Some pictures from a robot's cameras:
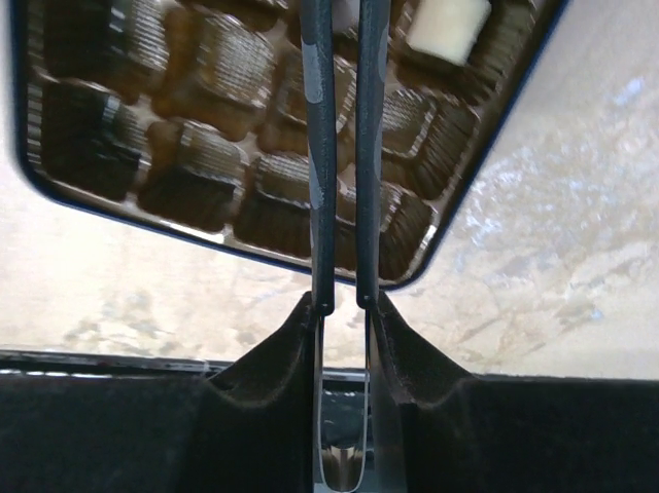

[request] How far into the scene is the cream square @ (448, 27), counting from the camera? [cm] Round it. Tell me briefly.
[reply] The cream square @ (448, 27) is at a depth of 18 cm.
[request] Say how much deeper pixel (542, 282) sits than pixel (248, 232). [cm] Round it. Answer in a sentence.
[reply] Subtracting the depth of pixel (248, 232) from that of pixel (542, 282) gives 7 cm.
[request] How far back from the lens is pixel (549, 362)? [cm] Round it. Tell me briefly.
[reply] Pixel (549, 362) sits 32 cm from the camera.
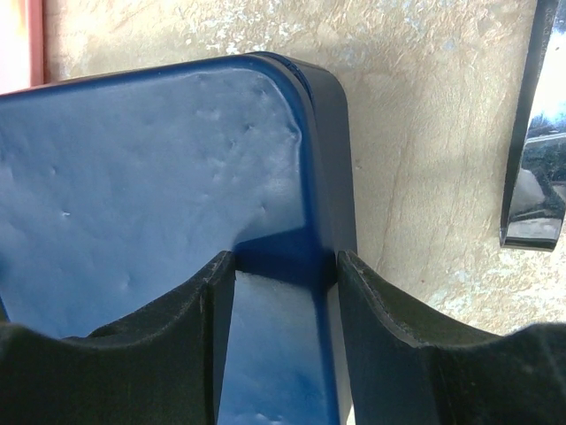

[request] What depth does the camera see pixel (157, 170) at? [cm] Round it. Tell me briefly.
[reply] The range from the camera to pixel (157, 170) is 15 cm.
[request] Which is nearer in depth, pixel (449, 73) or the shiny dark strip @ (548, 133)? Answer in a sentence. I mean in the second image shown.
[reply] Of pixel (449, 73) and the shiny dark strip @ (548, 133), nearest the camera position is the shiny dark strip @ (548, 133).
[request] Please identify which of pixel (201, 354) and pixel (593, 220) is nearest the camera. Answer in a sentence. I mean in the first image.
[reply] Of pixel (201, 354) and pixel (593, 220), nearest the camera position is pixel (593, 220).
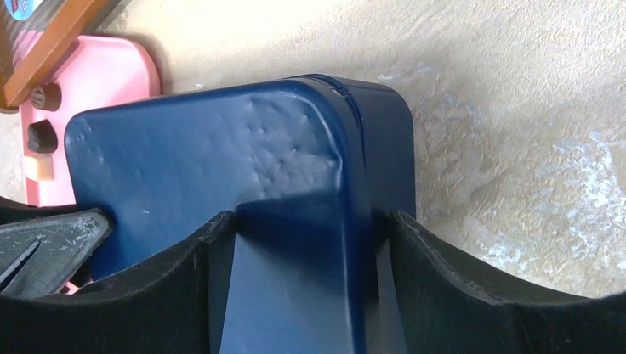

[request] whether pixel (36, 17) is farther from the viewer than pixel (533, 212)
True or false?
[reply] True
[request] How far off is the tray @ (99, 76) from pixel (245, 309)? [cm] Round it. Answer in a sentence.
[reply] The 3D distance between pixel (245, 309) and the tray @ (99, 76) comes to 25 cm.
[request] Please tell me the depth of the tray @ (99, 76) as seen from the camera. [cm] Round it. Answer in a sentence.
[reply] Seen from the camera, the tray @ (99, 76) lies at a depth of 30 cm.
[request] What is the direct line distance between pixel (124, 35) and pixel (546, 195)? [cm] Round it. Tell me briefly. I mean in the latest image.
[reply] Going straight from pixel (124, 35) to pixel (546, 195) covers 29 cm.
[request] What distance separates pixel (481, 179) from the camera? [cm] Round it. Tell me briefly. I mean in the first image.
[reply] Pixel (481, 179) appears at a camera distance of 25 cm.
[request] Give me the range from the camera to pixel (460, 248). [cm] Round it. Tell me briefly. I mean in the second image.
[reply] Pixel (460, 248) is at a depth of 18 cm.
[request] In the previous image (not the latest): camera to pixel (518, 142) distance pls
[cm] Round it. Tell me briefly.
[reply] The camera sees pixel (518, 142) at a depth of 15 cm.
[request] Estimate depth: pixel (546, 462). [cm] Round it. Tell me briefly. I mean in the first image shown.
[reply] Pixel (546, 462) sits 3 cm from the camera.
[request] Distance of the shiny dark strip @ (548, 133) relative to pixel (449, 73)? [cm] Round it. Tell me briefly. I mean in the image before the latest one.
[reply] Straight-line distance, pixel (449, 73) to the shiny dark strip @ (548, 133): 5 cm.
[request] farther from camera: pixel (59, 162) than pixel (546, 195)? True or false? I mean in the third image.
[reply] True
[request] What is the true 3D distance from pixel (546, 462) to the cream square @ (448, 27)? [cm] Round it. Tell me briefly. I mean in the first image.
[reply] Pixel (546, 462) and the cream square @ (448, 27) are 18 cm apart.
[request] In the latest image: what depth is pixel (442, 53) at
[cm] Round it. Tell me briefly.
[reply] The range from the camera to pixel (442, 53) is 16 cm.
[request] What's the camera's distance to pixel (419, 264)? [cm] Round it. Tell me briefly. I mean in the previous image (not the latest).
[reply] The camera is separated from pixel (419, 264) by 19 cm.
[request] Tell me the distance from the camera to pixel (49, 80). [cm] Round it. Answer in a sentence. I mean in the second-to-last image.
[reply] The distance between the camera and pixel (49, 80) comes out to 25 cm.
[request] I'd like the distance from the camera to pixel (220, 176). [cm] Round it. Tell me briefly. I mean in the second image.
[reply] Pixel (220, 176) is at a depth of 14 cm.
